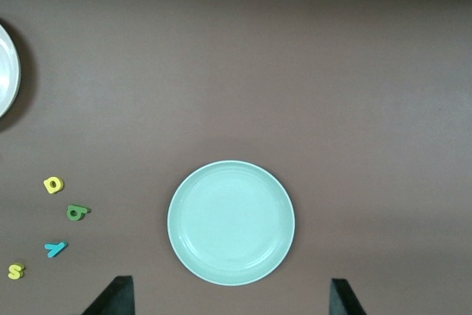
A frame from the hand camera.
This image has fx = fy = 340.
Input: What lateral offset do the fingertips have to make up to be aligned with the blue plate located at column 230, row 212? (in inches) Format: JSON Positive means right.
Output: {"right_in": -1.1}
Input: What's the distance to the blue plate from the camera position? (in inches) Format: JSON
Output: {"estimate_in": 21.3}
